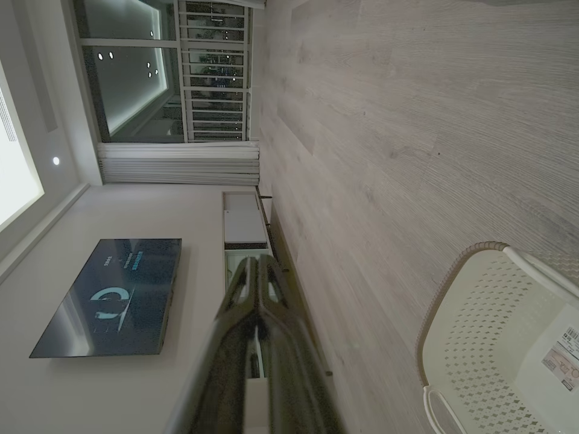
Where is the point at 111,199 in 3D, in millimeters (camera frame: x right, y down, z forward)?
(-2228, -209, 3550)

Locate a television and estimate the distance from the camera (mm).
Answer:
(112, 295), 2026 mm

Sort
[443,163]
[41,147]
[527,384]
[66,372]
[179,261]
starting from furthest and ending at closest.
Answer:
[41,147] → [179,261] → [66,372] → [443,163] → [527,384]

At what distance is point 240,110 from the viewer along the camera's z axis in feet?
14.053

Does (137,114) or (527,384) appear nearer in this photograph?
(527,384)

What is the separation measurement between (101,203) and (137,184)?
0.698 m

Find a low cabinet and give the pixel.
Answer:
[243,223]

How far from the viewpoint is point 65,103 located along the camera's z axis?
3.560 metres

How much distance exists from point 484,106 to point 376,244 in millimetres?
530

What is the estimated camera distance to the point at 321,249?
5.305ft

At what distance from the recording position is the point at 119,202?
351.1 cm

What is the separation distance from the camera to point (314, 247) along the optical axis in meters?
1.754

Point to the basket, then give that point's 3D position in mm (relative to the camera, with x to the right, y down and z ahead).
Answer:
(473,338), at (306, 204, 533)

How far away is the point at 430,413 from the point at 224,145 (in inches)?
157.76

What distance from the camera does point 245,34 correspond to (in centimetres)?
392.3

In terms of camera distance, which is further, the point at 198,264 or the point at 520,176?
the point at 198,264

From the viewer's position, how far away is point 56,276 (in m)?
2.254

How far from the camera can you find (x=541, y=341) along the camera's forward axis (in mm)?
494

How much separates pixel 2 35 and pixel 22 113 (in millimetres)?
827

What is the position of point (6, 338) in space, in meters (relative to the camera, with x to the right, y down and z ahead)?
(-1.804, 0.783, 1.698)
